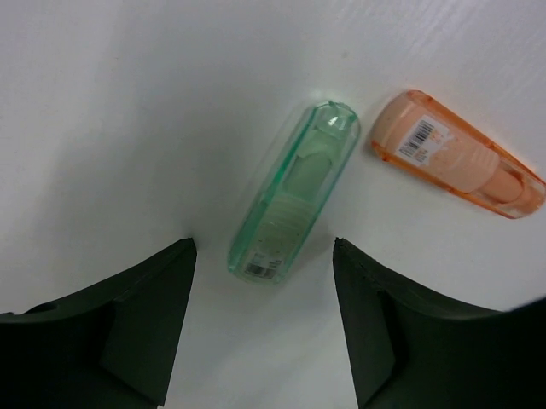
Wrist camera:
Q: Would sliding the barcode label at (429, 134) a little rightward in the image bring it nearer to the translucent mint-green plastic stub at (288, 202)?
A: no
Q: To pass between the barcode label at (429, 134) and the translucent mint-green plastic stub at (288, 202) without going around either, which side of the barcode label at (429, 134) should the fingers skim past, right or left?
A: left
